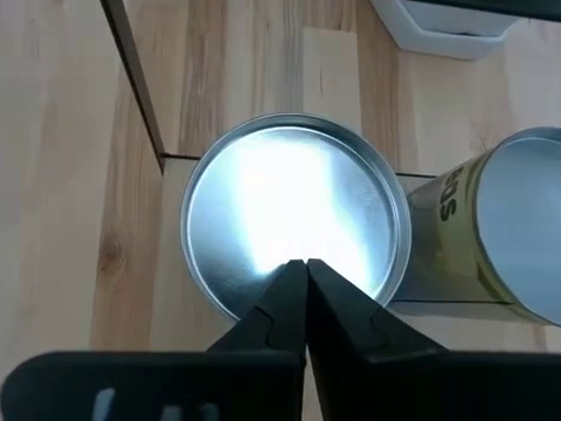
Seen from the camera, point x=486, y=173 lies at a depth of thirteen centimetres.
Seen from the camera, point x=347, y=46 lies at a depth of thirty centimetres.
Seen from the camera, point x=312, y=32 lies at a depth of thirty centimetres.
Seen from the camera, point x=440, y=305 lies at a depth of sixteen centimetres.
Seen from the camera, point x=471, y=74 lies at a depth of thirty-two centimetres.
Seen from the camera, point x=26, y=28 lies at a depth of twenty-six centimetres.
